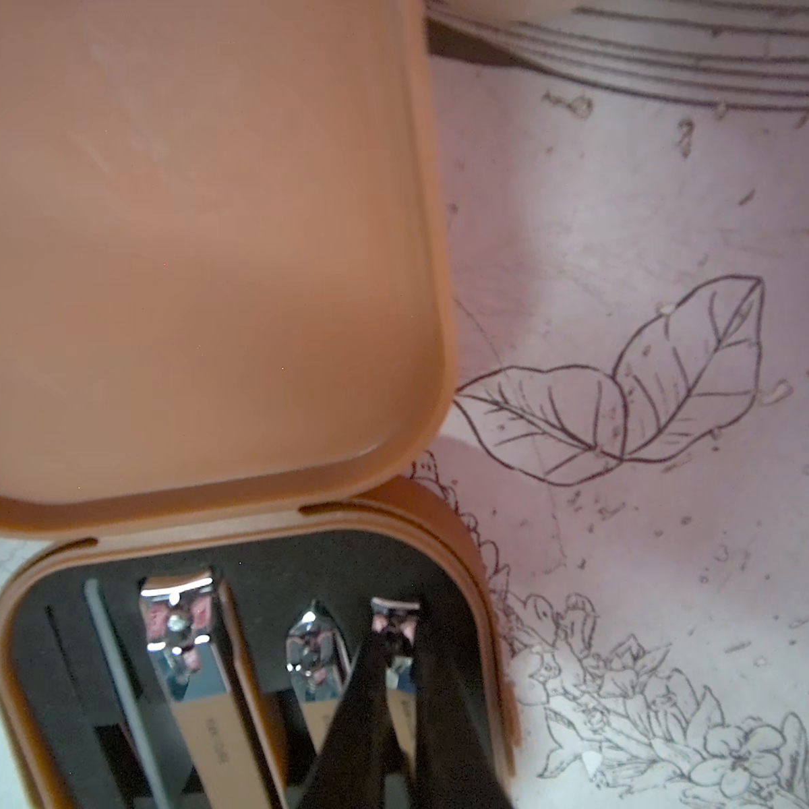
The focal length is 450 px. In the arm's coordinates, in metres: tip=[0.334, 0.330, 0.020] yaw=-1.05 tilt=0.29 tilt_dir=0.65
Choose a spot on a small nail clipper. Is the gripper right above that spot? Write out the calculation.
Small nail clipper: at (395, 612)
Going straight down, the gripper lands at: (404, 654)
Offset right in the image ≈ -0.002 m
Offset up in the image ≈ 0.011 m
Image right, in the arm's axes = (cos(yaw), sin(yaw)) = (cos(-1.05), sin(-1.05)) = (0.498, -0.867)
Image up, in the arm's axes = (-sin(yaw), cos(yaw)) = (0.867, 0.498)
Move = offset right × image right + offset up × image up = -0.002 × (0.498, -0.867) + 0.011 × (0.867, 0.498) = (0.009, 0.007) m
Target = tip + move = (0.334, 0.330) + (0.009, 0.007) = (0.343, 0.337) m
Distance to move = √(0.009² + 0.007²) = 0.011 m
Lined up (within 0.02 m)? 0.011 < 0.02, so yes
